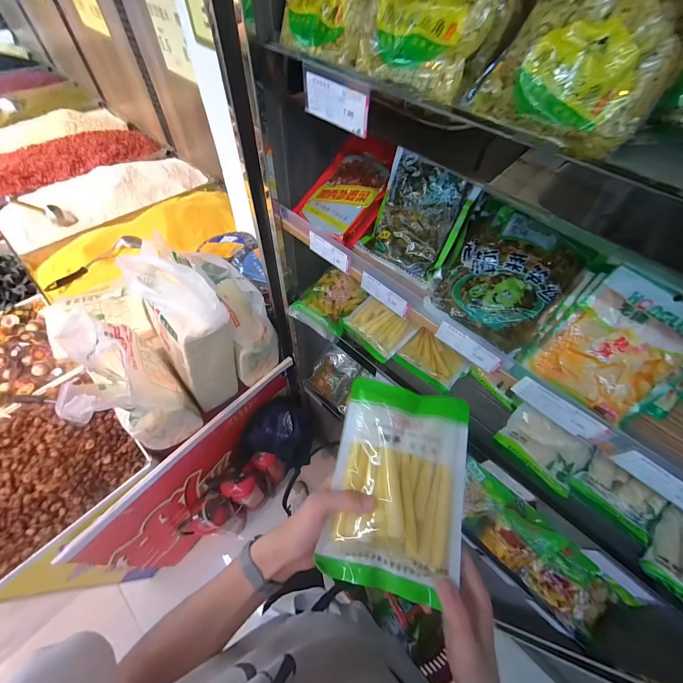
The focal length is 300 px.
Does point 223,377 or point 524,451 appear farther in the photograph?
point 223,377

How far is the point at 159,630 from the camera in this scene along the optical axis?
32.8 centimetres

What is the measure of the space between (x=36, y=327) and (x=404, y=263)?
1.236 m

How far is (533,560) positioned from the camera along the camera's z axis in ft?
2.671

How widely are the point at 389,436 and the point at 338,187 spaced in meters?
0.450

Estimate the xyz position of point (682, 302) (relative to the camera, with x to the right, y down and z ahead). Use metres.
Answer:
(0.371, -0.042, 0.327)

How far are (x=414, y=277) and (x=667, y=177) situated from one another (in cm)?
29.3

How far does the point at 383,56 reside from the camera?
0.312 metres

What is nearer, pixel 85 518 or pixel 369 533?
pixel 369 533

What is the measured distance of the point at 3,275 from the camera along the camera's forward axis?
1.122 metres

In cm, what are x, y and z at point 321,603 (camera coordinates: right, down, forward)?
(-3.6, 48.6, 55.6)

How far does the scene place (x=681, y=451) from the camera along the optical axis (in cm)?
35.5

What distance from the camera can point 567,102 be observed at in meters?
0.255

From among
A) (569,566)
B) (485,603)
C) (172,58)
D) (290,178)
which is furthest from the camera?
(172,58)

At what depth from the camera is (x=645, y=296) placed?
341 mm

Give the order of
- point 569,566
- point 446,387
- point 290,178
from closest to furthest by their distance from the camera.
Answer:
point 290,178, point 446,387, point 569,566

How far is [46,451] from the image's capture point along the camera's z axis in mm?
753

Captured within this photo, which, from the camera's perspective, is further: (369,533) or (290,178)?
(290,178)

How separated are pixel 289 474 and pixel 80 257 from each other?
3.445 ft

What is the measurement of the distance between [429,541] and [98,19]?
2329mm

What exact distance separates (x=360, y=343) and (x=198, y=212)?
3.007 feet

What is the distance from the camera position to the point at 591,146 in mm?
249

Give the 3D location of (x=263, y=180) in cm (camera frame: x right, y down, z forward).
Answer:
(-13.4, -27.6, 51.6)
